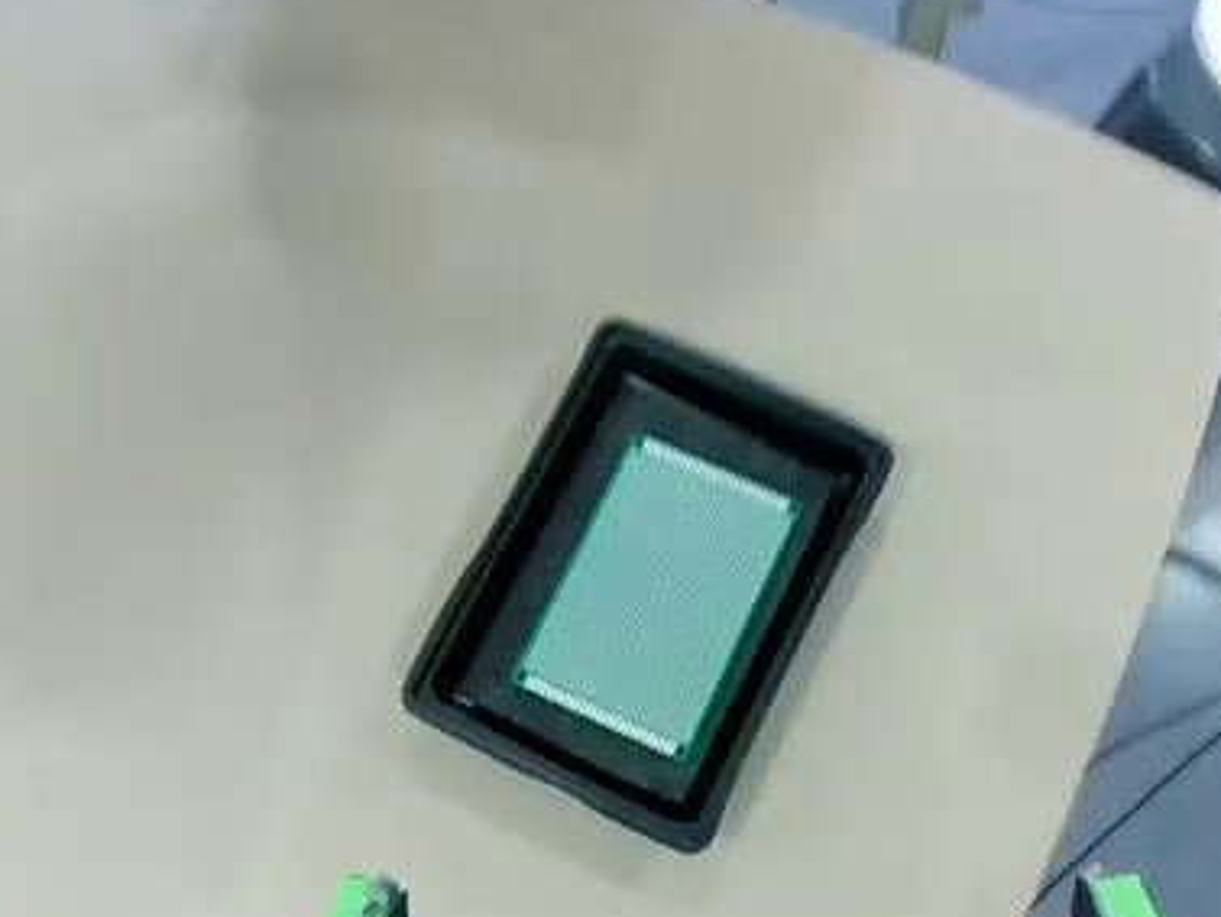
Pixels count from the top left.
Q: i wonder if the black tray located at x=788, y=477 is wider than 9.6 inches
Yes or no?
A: no
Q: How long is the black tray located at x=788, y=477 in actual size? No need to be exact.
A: 7 inches
